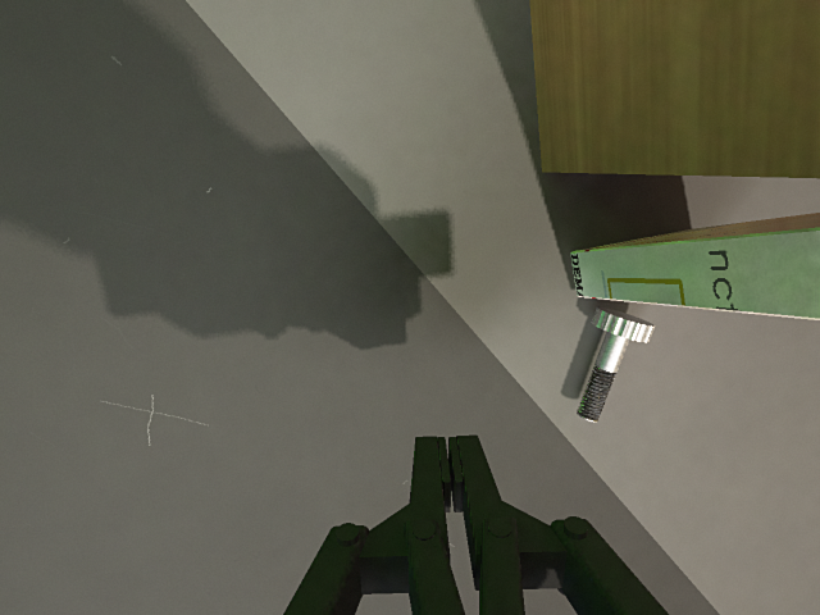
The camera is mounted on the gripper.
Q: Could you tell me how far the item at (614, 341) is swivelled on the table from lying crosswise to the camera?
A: Around 74 deg.
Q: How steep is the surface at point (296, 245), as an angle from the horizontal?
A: Around 0 deg.
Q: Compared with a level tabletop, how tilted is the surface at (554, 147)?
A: Around 90 deg.
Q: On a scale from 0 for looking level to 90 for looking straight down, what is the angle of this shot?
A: Around 72 deg.
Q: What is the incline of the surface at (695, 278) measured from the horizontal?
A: Around 90 deg.
